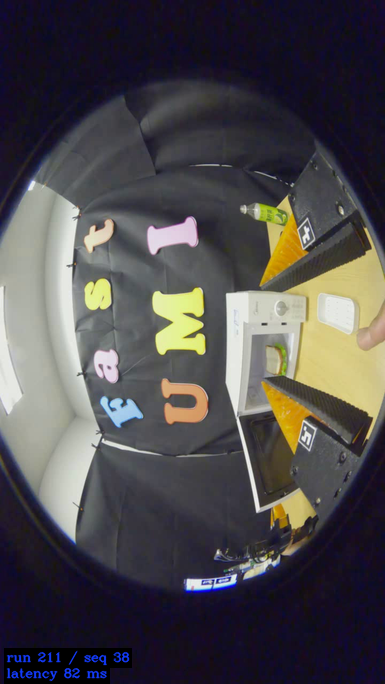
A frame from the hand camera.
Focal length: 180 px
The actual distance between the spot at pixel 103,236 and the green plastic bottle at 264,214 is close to 1031 millimetres.
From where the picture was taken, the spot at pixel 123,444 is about 1012 millimetres away.
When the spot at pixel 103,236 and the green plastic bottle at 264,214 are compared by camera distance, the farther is the spot at pixel 103,236.
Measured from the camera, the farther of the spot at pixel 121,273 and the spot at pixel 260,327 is the spot at pixel 121,273.
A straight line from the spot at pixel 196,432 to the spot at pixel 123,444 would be 659 millimetres long.
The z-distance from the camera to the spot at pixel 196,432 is 1008 millimetres.
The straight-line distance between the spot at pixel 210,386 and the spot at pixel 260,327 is 607 millimetres.
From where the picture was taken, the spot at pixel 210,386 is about 980 millimetres away.
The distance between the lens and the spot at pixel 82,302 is 912 millimetres.
